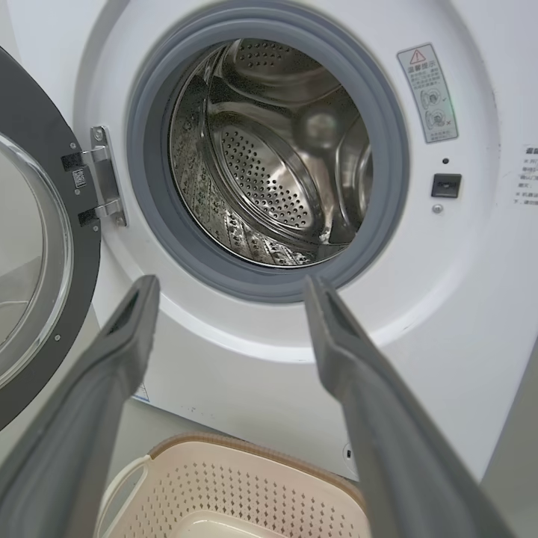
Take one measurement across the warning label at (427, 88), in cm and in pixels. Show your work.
Physical span ≈ 8.1 cm
Endpoints: (414, 48), (445, 140)
Span in pixels = √((445 − 414)² + (140 − 48)²) = 97 px
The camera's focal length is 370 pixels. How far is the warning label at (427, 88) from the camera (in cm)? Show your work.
Depth = focal length × physical span ÷ span in pixels = 370 × 8.1 ÷ 97 = 30.9 cm
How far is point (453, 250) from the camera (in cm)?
35.4
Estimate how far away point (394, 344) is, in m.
0.413
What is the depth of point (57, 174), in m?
0.452
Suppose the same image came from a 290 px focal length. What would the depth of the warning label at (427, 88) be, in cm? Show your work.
Depth = focal length × physical span ÷ span in pixels = 290 × 8.1 ÷ 97 = 24.2 cm
